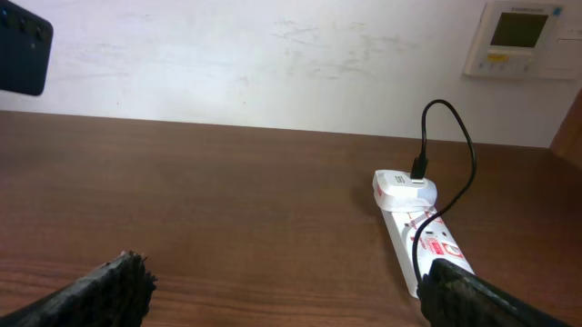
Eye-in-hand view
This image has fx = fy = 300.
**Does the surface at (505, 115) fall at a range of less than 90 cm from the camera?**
Yes

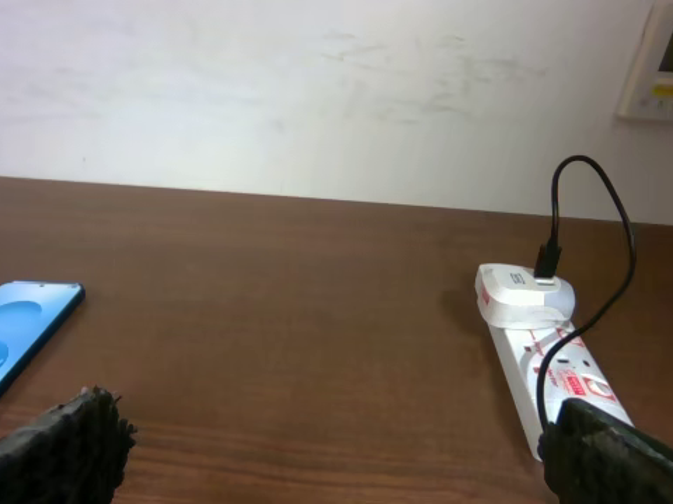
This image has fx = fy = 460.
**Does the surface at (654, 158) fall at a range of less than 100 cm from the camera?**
Yes

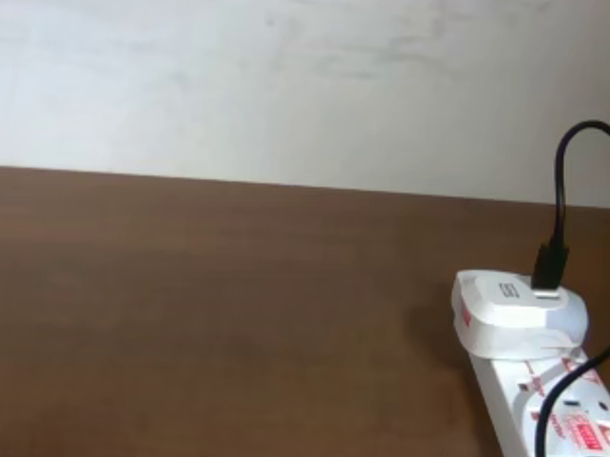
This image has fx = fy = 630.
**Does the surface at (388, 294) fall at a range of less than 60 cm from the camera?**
Yes

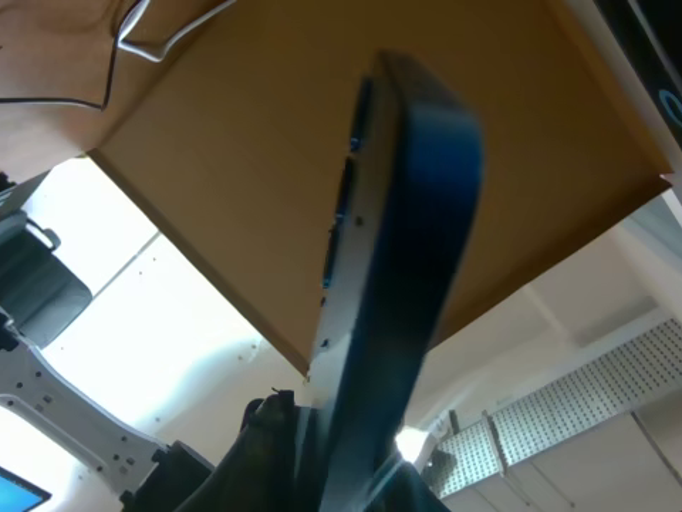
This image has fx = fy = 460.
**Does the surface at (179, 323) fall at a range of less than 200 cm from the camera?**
No

